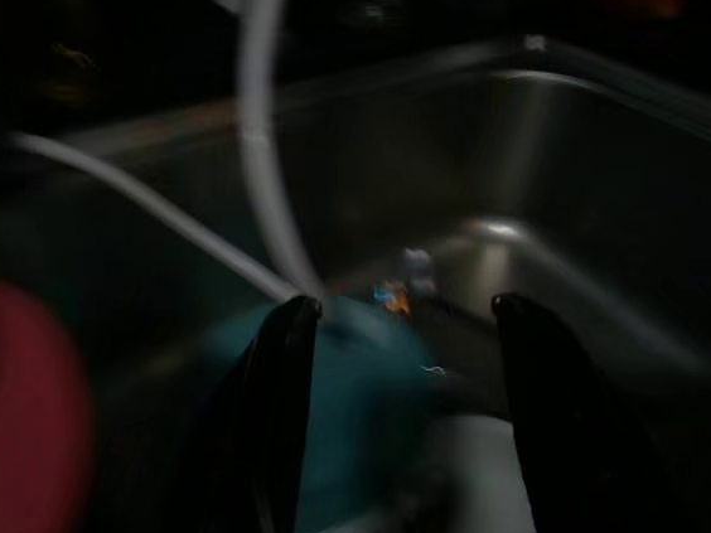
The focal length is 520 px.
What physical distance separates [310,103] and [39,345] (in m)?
0.276

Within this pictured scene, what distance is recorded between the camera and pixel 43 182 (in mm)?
318

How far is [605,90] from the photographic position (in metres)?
0.443

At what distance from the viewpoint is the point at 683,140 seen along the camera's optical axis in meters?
0.402

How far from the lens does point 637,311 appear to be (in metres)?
0.479

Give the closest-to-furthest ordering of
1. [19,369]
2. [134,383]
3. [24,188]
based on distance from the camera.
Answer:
1. [19,369]
2. [24,188]
3. [134,383]

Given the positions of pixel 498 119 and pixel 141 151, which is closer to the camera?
pixel 141 151

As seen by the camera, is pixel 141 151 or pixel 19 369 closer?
pixel 19 369

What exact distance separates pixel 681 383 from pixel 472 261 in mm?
216

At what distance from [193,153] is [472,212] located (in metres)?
0.306

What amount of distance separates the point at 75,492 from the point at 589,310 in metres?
0.469

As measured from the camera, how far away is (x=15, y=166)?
0.311 meters

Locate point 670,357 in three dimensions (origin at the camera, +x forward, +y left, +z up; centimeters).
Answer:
(45.7, -28.2, -8.1)

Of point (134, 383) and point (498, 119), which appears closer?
point (134, 383)

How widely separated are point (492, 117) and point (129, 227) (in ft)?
1.115

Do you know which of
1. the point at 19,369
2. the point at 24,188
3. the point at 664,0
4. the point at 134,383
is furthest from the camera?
the point at 664,0

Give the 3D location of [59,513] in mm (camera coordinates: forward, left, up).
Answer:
(130, 72, -60)

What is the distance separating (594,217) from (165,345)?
401mm

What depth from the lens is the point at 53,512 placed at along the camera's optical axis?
0.131m

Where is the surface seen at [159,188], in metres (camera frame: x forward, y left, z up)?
(0.359, 0.134, 0.054)

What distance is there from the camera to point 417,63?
440 mm

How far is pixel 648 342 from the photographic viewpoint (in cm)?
46.7

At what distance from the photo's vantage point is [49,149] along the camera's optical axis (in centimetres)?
31.8
